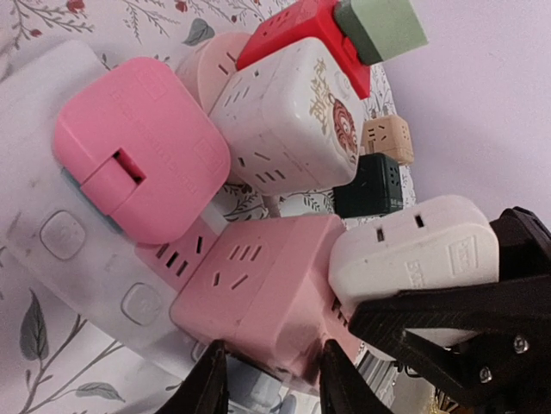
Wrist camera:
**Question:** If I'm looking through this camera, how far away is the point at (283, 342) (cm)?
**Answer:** about 8 centimetres

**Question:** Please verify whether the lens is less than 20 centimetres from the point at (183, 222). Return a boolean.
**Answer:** true

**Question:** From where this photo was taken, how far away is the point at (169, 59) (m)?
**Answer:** about 0.16 metres

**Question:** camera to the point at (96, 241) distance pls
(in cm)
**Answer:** about 9 centimetres

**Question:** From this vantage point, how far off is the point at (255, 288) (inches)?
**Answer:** about 4 inches

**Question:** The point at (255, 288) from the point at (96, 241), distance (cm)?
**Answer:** about 6 centimetres

